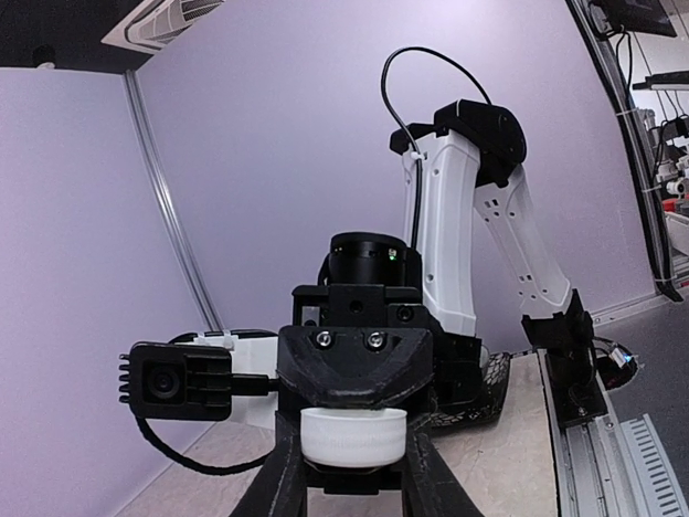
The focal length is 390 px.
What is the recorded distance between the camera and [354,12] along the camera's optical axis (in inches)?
26.68

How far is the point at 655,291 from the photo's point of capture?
23.33 inches

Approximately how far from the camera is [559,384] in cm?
48.2

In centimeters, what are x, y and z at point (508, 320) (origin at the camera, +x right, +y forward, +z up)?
(32.2, 71.6, -12.3)

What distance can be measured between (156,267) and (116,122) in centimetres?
39.6

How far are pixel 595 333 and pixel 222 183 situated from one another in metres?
0.85

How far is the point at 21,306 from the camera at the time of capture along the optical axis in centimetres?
53.6

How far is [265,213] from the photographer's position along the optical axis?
857 millimetres

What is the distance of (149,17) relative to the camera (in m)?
1.49

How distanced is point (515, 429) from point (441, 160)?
380 millimetres

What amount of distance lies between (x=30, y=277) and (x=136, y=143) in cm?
47.3

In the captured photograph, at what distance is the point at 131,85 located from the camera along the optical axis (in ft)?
2.94

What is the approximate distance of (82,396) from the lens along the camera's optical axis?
597 mm

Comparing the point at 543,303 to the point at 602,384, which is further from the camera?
the point at 602,384

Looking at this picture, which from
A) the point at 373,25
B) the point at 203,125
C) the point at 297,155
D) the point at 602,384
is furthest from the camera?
the point at 203,125

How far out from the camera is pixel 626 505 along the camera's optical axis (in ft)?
0.84

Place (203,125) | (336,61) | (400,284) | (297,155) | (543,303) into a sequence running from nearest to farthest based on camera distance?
(400,284) < (543,303) < (336,61) < (297,155) < (203,125)

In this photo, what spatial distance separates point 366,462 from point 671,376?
1.799ft

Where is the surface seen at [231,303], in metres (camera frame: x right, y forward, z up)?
(-0.286, 0.955, -0.113)

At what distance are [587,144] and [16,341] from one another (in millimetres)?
1084

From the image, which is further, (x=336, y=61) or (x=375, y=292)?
(x=336, y=61)

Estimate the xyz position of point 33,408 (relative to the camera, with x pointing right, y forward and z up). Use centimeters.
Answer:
(-54.7, 49.8, -26.3)

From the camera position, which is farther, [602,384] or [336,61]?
[336,61]
